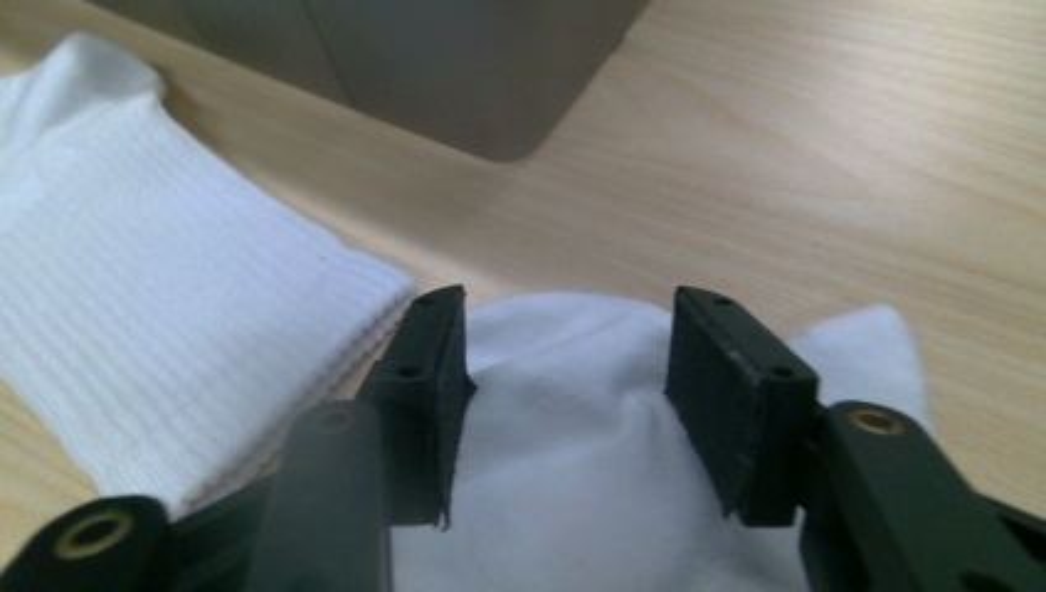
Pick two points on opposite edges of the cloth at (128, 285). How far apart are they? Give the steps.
Actual size ≈ 7.5 cm
Endpoints: (31, 406), (225, 166)
Apparent size = sqrt((225 - 31)^2 + (406 - 166)^2) = 309 px
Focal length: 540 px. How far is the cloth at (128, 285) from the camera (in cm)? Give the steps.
Distance from the camera = focal length * actual size / apparent size = 540 * 7.5 / 309 = 13.1 cm
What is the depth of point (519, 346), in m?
0.123
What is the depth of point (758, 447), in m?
0.070
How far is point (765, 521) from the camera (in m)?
0.074
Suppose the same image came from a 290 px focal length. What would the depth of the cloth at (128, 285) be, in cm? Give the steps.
Distance from the camera = focal length * actual size / apparent size = 290 * 7.5 / 309 = 7.0 cm
